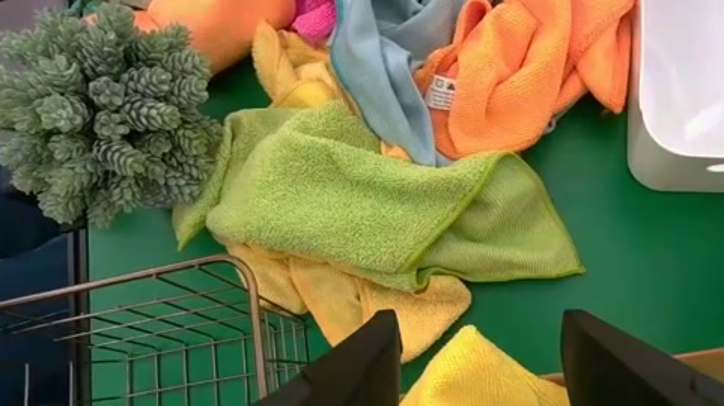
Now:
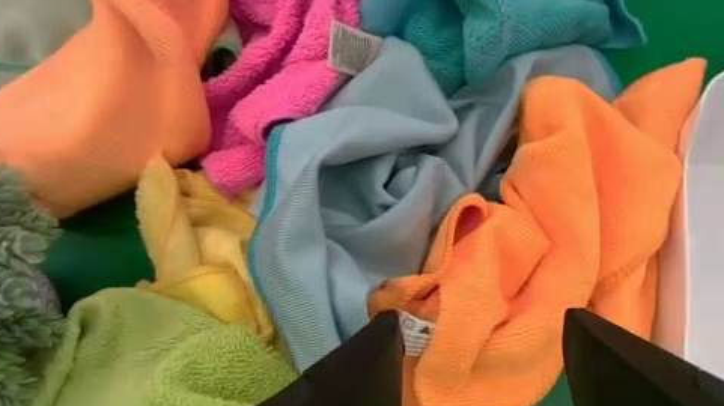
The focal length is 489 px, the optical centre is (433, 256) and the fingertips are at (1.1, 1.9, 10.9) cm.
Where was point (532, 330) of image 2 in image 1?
[526, 79]
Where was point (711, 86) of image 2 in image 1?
out of view
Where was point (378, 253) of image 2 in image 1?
[415, 43]
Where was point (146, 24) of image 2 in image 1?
out of view
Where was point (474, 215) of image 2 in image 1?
[480, 9]
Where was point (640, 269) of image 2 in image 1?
[609, 30]
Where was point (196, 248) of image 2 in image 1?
[296, 77]
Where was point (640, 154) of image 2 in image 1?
out of view
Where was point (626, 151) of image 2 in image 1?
out of view
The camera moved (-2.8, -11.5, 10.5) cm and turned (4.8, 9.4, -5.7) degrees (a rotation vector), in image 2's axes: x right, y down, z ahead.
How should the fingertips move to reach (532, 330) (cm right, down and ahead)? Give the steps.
Match in image 1: (526, 79)
Lens distortion: small
Without the rotation = (526, 79) rotated by (-4.8, -9.4, 5.7) degrees = (458, 133)
Parallax in y = 133 - 330 = -197 px
Pixels from centre = 133 - 256 = -123 px
Depth = (focal length * move down - pixels from centre * move ahead) / parallax = (489 * (-11.5) - (-123) * 10.5) / (-197) = (-5623.5 - (-1291.5)) / (-197) = -4332 / (-197) = 22.0 cm
Right of the camera = (x - centre x) * depth / focal length = (532 - 433) * 22.0 / 489 = 4.5 cm
Down from the camera = (y - centre y) * depth / focal length = (330 - 256) * 22.0 / 489 = 3.3 cm
Offset = (right, down, depth) - fingertips = (4.5, 3.3, 22.0) - (1.1, 1.9, 10.9) = (3.4, 1.4, 11.1) cm
Would closing now pinch that exact spot? no
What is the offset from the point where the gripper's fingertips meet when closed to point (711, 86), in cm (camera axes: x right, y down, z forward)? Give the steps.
Match in image 1: out of view, so can't triangulate
Estimated depth: about 22.9 cm
Right of the camera: about 13.2 cm
Down from the camera: about -8.1 cm
Offset = (right, down, depth) - fingertips = (13.2, -8.1, 22.9) - (1.1, 1.9, 10.9) = (12.1, -10.0, 12.0) cm
Would closing now pinch that exact spot? no
